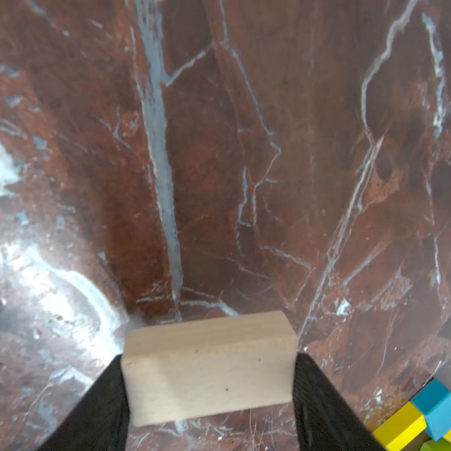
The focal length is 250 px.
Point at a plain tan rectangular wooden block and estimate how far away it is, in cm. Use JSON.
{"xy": [208, 367], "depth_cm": 8.4}
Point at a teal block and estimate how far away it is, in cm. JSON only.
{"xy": [433, 401], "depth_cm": 21.6}
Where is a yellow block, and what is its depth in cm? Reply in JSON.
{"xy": [403, 426], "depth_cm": 21.6}
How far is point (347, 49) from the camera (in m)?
0.101
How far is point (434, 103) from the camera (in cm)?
12.4
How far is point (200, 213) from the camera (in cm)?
10.4
